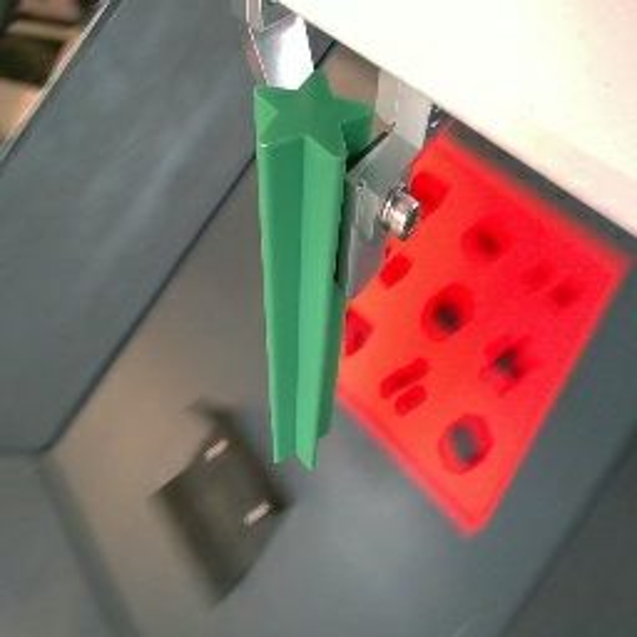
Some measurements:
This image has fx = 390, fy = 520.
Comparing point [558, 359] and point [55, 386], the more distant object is point [55, 386].
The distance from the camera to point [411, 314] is 392 mm.
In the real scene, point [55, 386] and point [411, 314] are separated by 470 mm, point to point.
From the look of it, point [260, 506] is 437 mm from the camera.
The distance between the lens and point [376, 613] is 392 mm.
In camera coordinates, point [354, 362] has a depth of 398 mm.
